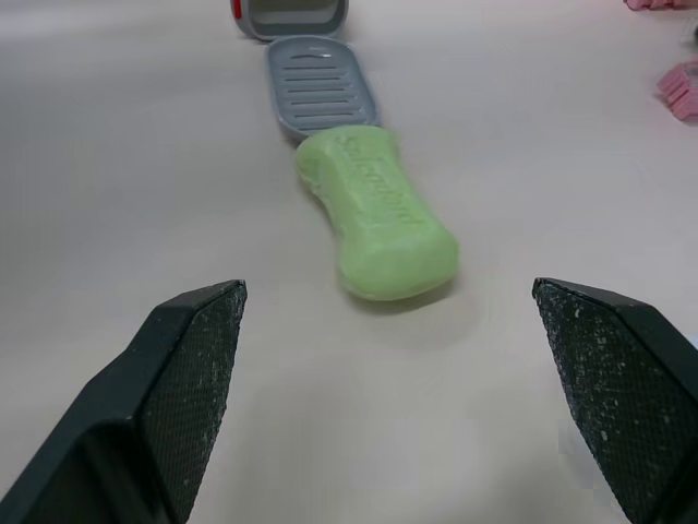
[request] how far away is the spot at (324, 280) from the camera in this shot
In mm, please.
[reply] Estimated at 174mm.
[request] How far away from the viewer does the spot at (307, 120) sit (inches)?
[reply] Approximately 9.1in.
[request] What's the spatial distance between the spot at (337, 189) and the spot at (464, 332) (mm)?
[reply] roughly 78mm
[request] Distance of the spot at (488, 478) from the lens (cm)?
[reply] It's 11.4cm away.
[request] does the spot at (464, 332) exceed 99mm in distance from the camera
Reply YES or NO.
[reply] YES
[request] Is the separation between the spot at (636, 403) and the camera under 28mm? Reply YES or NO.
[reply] NO
